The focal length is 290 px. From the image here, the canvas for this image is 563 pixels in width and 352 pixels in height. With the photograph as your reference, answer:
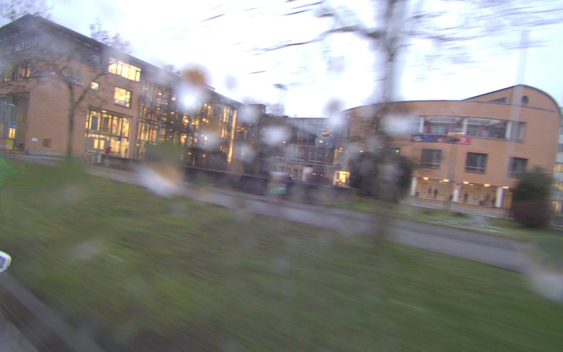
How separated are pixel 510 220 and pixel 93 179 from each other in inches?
773

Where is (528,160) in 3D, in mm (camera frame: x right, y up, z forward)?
(30565, 2775, 35964)

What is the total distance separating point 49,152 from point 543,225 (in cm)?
4305

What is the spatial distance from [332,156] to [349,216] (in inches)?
317

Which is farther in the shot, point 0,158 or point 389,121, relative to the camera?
point 0,158

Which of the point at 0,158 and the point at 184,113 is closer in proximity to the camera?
the point at 0,158

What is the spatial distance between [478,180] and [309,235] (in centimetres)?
3835

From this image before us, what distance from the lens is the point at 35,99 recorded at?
31273mm

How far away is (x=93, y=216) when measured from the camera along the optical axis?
605 cm

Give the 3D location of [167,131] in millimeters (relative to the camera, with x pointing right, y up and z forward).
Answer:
(-10258, 4487, 25825)

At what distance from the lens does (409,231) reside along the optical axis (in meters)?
8.56

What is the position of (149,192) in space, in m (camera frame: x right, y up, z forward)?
(-4.68, -0.30, 10.17)

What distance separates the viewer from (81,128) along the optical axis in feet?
116

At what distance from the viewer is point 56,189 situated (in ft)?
29.4

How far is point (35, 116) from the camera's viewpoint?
103ft

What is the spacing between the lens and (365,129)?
1755cm

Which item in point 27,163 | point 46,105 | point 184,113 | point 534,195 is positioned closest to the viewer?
point 534,195

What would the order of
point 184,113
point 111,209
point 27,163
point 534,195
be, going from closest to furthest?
point 111,209
point 534,195
point 27,163
point 184,113

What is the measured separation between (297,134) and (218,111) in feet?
24.5

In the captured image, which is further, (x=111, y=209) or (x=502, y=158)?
(x=502, y=158)

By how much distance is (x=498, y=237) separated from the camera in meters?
9.28

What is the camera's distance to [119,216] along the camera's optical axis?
249 inches

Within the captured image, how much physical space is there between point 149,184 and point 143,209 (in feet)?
21.7
